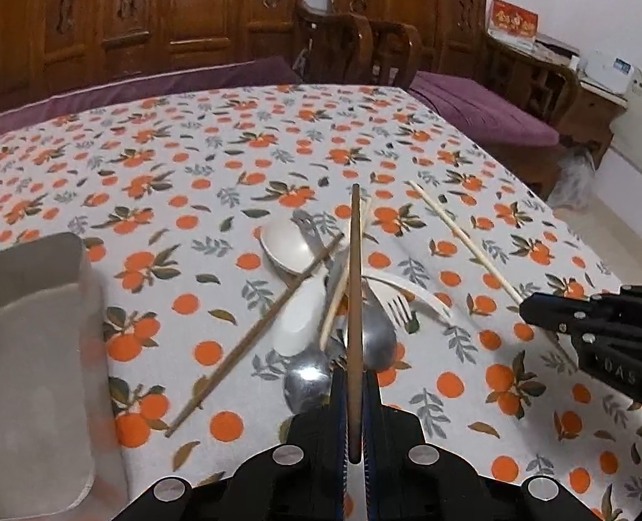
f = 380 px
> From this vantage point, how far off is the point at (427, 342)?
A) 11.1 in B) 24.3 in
A
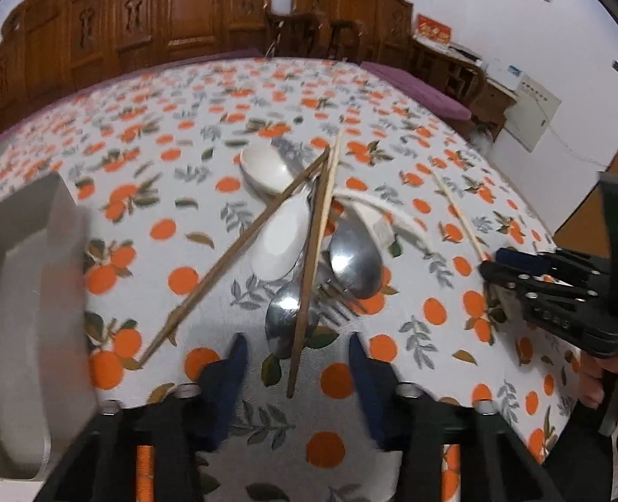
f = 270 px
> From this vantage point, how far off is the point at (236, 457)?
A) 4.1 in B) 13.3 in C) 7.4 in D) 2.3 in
A
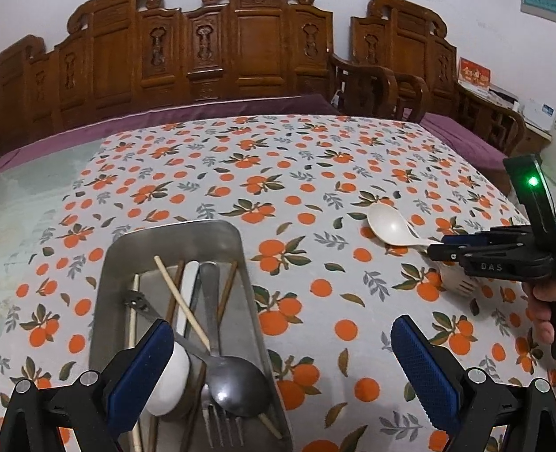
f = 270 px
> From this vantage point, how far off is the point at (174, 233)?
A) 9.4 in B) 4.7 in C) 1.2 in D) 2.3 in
A
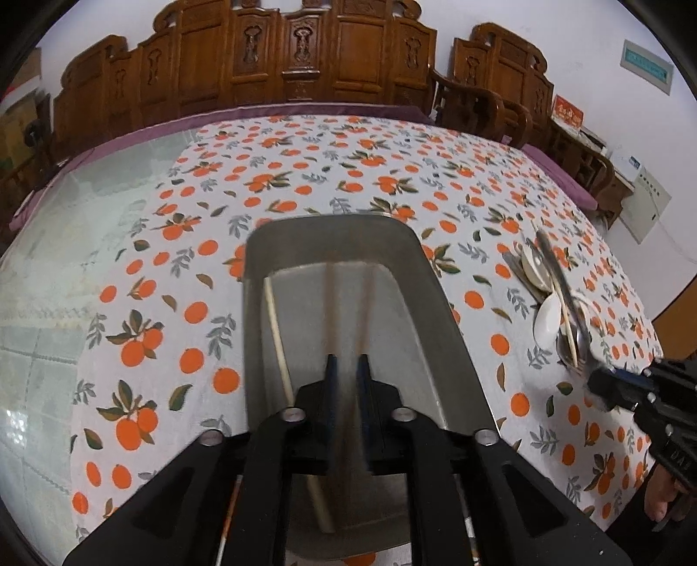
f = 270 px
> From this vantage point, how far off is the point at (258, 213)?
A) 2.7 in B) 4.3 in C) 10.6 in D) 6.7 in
C
